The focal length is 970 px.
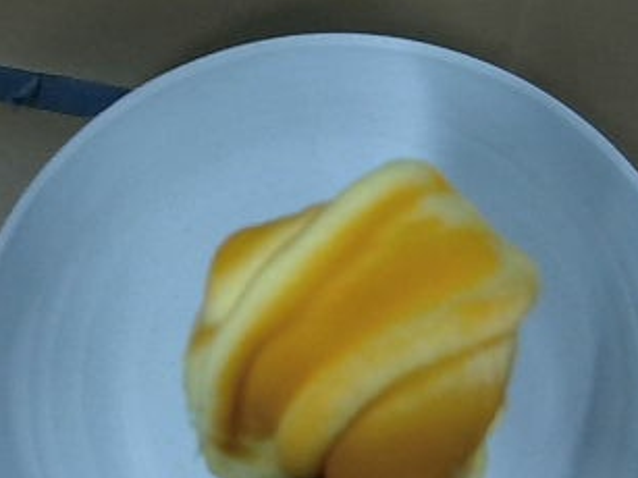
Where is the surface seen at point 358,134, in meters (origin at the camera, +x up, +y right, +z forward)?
(0.029, 0.011, 0.267)

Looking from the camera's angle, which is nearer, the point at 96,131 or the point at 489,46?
the point at 96,131

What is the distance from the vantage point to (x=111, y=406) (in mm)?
279

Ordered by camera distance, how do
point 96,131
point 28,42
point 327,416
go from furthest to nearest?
point 28,42 > point 96,131 > point 327,416

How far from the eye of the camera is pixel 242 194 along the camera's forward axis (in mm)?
271

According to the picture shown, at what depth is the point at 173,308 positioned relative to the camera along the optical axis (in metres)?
0.277

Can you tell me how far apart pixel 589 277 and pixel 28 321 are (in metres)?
0.154

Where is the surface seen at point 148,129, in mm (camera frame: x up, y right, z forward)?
(29, -45, 255)

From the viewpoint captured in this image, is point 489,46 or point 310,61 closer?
point 310,61

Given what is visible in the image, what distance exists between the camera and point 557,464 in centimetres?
28.4

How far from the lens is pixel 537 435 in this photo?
284 millimetres

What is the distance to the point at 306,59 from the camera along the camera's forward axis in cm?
24.8

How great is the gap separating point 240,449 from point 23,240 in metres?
0.129

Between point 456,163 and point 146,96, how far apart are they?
0.283 ft

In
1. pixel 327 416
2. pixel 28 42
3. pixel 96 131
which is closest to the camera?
pixel 327 416

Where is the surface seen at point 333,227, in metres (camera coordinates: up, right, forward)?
(0.002, 0.002, 0.149)

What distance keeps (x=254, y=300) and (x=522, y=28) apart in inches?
6.09

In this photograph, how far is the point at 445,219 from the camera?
0.496 ft

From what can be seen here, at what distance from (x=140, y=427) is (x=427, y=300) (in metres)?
0.161

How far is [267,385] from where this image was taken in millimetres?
143

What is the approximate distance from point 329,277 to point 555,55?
0.152 meters

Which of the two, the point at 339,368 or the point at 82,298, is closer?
the point at 339,368

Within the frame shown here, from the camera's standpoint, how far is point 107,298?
10.77 inches
